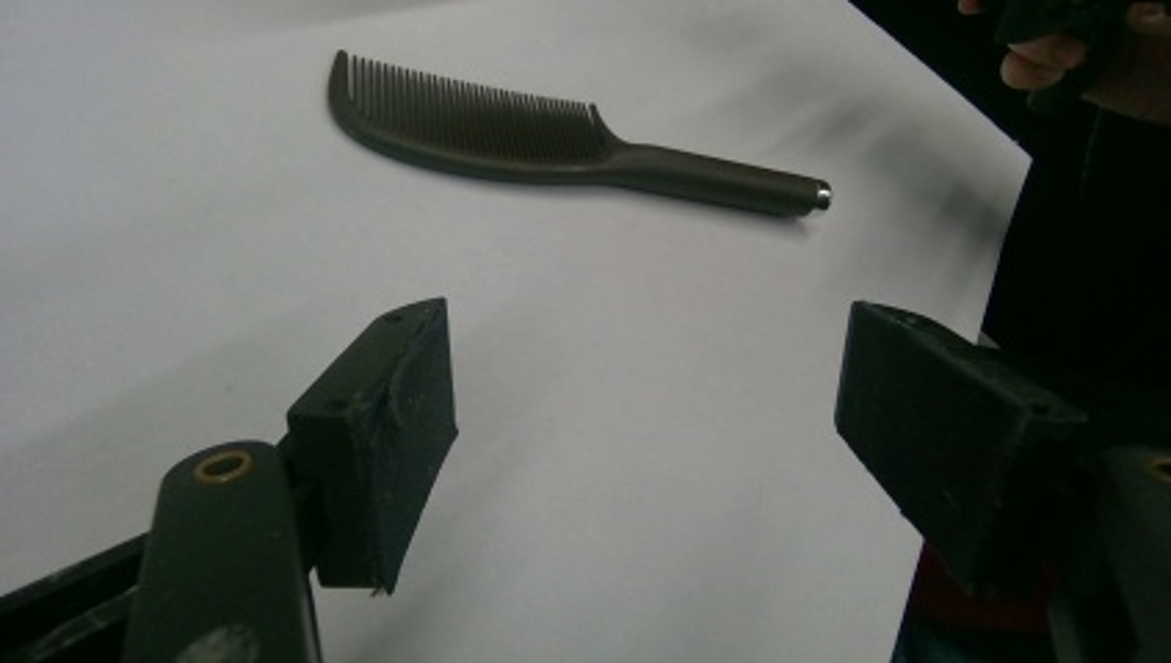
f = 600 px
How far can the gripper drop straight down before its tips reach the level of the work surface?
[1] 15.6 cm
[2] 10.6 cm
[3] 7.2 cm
[3] 7.2 cm
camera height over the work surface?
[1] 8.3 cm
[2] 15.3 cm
[2] 15.3 cm
